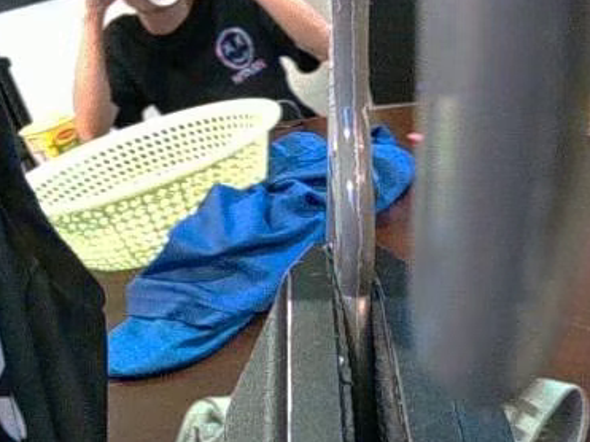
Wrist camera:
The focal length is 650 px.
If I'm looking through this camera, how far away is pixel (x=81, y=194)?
74.2 cm.
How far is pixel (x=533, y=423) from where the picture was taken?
28.2 cm.
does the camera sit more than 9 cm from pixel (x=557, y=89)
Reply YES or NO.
NO.
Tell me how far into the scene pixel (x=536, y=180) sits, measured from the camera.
6.6 cm.
